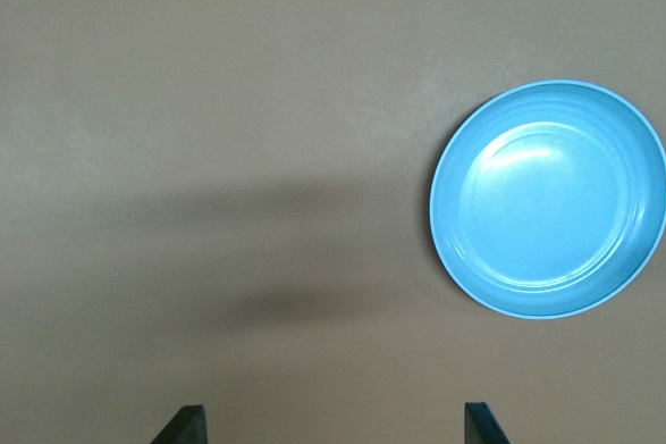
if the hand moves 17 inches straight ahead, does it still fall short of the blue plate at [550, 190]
No.
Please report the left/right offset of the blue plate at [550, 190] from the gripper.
172 millimeters to the right.
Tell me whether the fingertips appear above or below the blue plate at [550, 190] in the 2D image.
Below.
